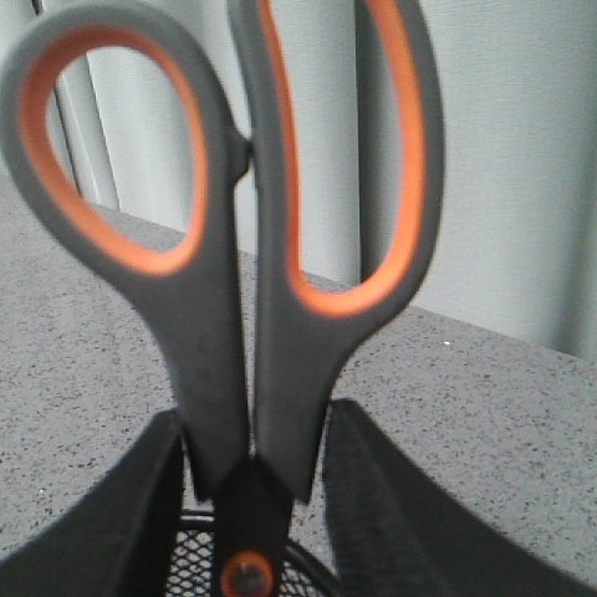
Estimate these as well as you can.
The TCP must translate sideways to align with the orange pivot, by 0.3 cm to the left.
The side offset from the fingertips to the scissors works out to 0.5 cm to the left.
For the arm to point straight at the scissors, its up/down shift in the gripper's own frame is 3.8 cm up.
